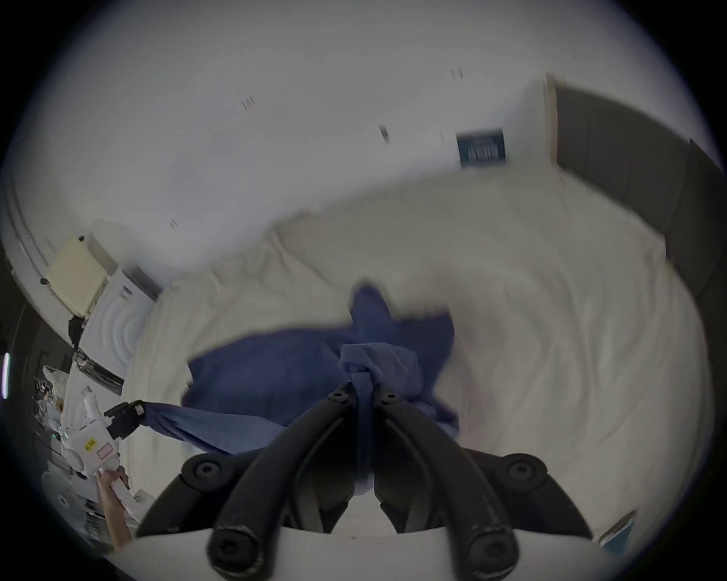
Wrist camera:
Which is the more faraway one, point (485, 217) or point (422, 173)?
point (422, 173)

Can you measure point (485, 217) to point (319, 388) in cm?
about 43.9 cm

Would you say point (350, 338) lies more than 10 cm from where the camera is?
yes

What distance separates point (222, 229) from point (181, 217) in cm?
about 23.3 cm

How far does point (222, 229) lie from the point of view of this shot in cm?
about 75.8 cm

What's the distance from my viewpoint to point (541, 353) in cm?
about 20.3 cm

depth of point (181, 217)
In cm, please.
about 69.0 cm

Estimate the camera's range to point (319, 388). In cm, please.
about 27.4 cm

